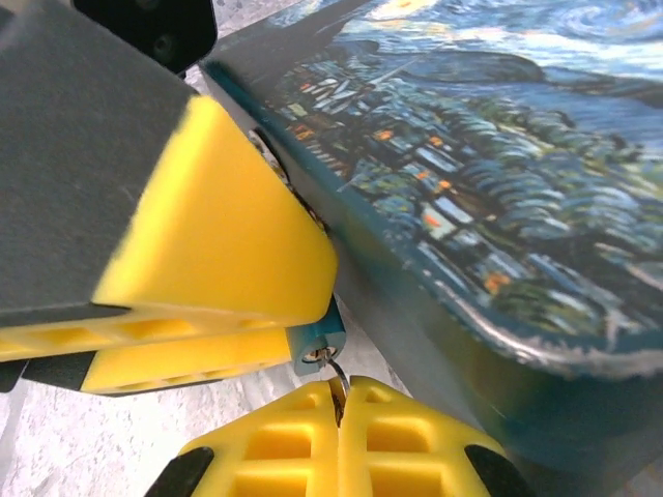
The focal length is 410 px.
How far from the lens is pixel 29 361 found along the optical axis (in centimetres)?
10.6

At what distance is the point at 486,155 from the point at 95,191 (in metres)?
0.066

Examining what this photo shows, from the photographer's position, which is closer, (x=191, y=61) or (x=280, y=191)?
(x=280, y=191)

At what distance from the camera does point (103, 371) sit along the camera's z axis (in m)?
0.105

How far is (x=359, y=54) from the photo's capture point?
0.387 ft

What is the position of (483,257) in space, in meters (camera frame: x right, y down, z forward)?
(0.024, 0.001, 0.064)

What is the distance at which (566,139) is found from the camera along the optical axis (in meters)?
0.075

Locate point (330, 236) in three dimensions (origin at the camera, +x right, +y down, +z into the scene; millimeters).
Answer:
(0, -3, 103)

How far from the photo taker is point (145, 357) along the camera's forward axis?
0.106m

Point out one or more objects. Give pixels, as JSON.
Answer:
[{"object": "thin key", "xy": [343, 381]}]

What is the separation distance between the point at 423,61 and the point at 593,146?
5.1 centimetres

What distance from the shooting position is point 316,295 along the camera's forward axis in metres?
0.079

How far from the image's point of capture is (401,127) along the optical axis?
8.9cm

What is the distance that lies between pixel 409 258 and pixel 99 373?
3.49 inches

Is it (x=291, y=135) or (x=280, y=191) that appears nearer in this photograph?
(x=280, y=191)

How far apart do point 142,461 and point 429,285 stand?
6.44 inches

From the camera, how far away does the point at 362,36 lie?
0.126 meters

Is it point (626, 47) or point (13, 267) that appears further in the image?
point (626, 47)
